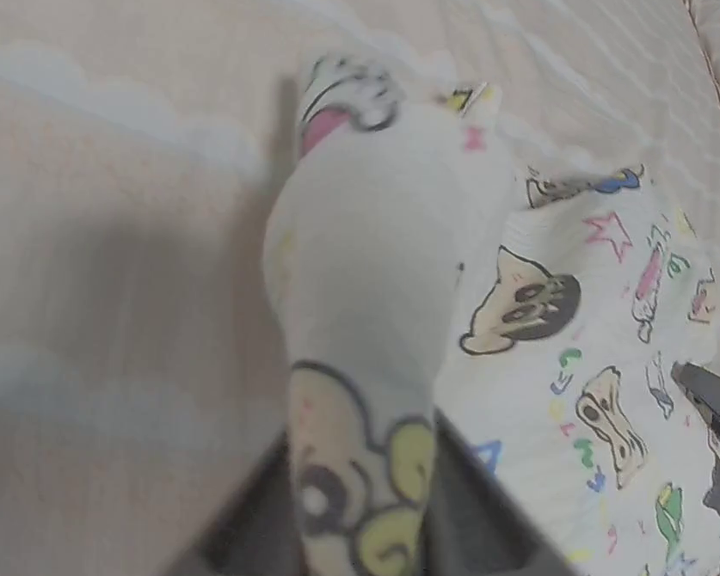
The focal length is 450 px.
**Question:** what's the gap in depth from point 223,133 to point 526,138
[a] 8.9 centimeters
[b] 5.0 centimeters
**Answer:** a

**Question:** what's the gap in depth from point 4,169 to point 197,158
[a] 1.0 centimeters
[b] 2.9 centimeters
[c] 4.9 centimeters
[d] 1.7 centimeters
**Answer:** b

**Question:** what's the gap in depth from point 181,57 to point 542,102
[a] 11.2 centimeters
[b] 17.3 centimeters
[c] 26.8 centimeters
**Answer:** a

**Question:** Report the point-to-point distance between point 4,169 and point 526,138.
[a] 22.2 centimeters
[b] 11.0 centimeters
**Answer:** a

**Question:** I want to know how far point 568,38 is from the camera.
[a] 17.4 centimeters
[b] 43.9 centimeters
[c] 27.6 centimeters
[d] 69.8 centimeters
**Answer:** c

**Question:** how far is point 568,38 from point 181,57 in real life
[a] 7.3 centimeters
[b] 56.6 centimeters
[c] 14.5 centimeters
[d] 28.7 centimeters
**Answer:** d

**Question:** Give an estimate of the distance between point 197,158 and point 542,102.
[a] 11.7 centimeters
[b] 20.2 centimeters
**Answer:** b

